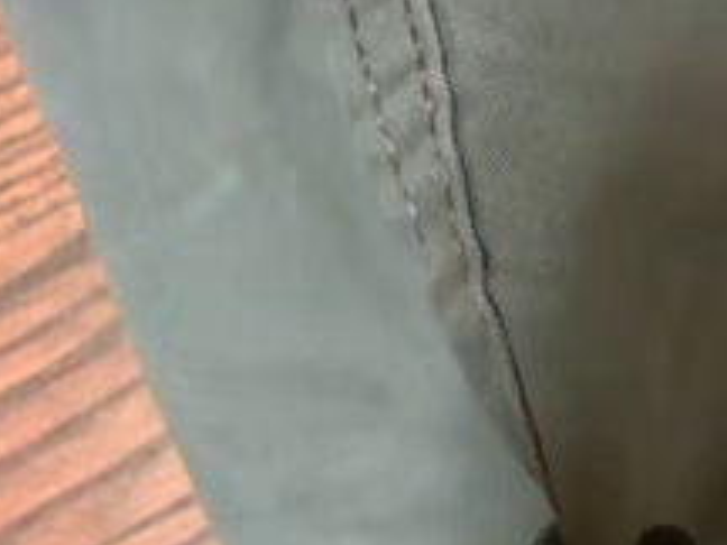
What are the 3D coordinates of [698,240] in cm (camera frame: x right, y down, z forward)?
(5.6, -0.5, 17.6)

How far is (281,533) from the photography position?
0.653 feet

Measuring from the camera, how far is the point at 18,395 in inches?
8.53

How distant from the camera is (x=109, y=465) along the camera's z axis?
0.21m

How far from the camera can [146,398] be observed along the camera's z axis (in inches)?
8.28

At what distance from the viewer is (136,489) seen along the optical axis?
0.21 m

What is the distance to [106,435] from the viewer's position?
0.698ft

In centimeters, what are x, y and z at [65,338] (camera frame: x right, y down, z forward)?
(-5.1, 1.1, 21.4)

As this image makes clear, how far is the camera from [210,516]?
0.21 m

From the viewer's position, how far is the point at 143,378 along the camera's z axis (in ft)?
0.69

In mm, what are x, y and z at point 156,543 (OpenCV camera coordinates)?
(-35, 48, 211)

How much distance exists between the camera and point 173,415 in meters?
0.21
